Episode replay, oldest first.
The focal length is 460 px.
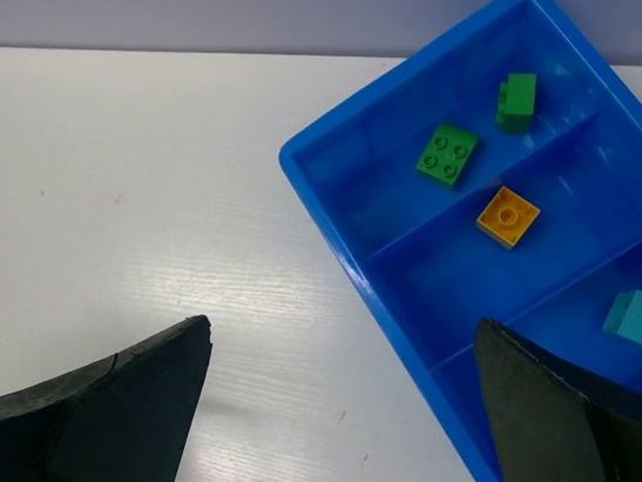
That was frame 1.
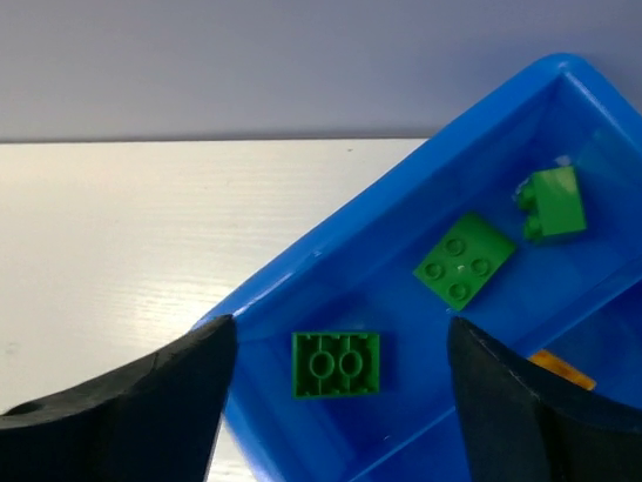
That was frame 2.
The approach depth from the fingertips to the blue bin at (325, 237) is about 2 inches.
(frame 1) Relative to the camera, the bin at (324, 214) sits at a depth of 11 inches.
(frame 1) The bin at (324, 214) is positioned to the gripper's left.
